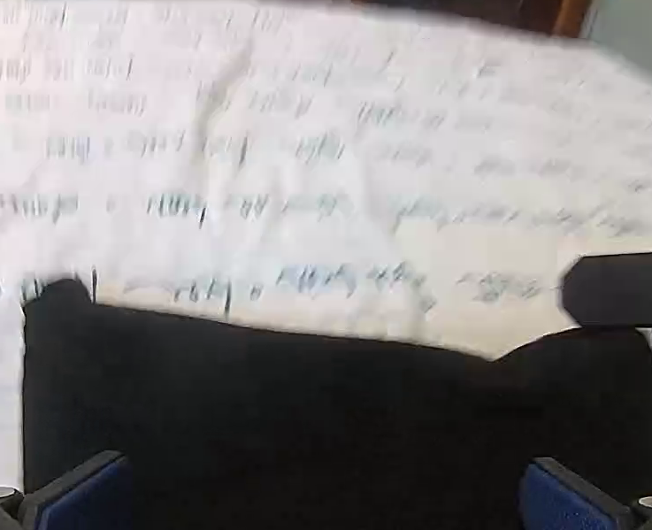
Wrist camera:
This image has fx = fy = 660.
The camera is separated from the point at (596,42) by 148.7 cm.
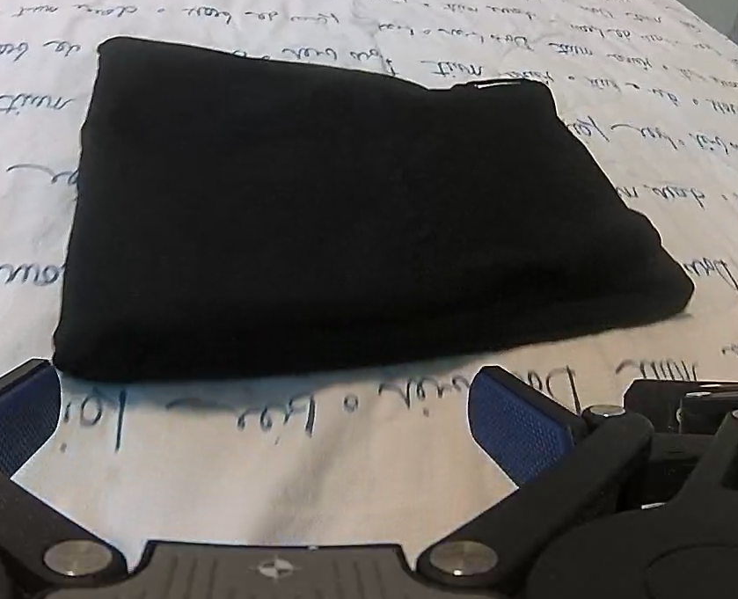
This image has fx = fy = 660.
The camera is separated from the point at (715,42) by 62.4 cm.
